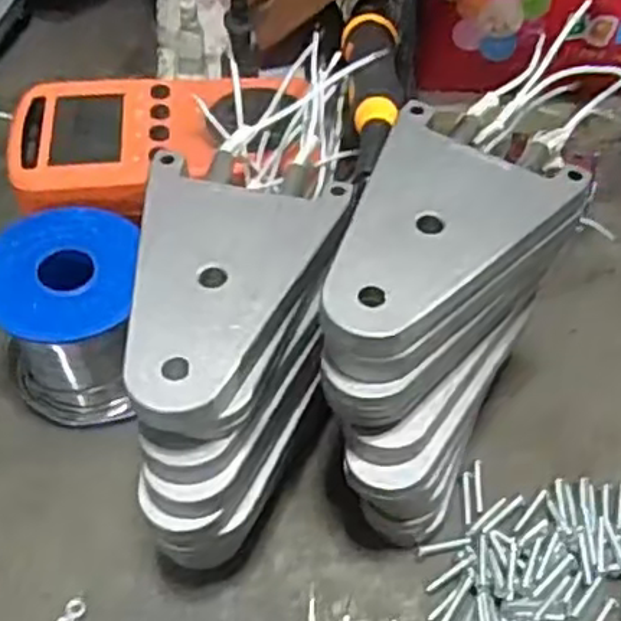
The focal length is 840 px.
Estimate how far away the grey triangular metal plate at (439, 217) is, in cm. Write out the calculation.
Edges: (429, 125), (330, 357)
Actual span ≈ 8.0 cm
Span in pixels = √((429 - 330)² + (357 - 125)²) = 252 px
Depth = focal length · actual span / span in pixels = 840 · 8.0 / 252 = 26.7 cm
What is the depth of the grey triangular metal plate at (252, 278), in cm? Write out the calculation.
Edges: (250, 189), (206, 438)
Actual span ≈ 7.9 cm
Span in pixels = √((250 - 206)² + (438 - 189)²) = 253 px
Depth = focal length · actual span / span in pixels = 840 · 7.9 / 253 = 26.2 cm
